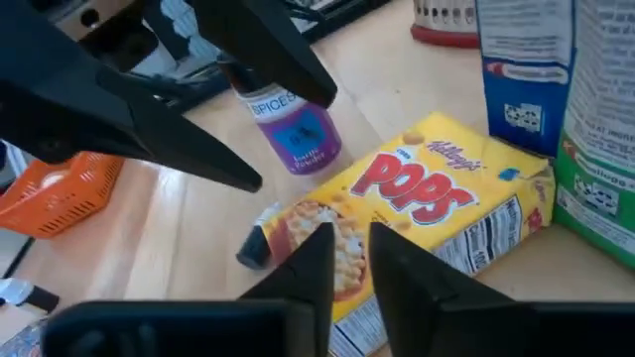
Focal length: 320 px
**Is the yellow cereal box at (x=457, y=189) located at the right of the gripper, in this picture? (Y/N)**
Y

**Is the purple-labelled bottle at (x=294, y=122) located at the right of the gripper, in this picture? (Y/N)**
N

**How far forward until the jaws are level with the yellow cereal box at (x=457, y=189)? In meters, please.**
0.036 m in the pointing direction.

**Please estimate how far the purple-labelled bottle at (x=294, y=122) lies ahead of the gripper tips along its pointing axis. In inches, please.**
4.0 in from the fingertips.

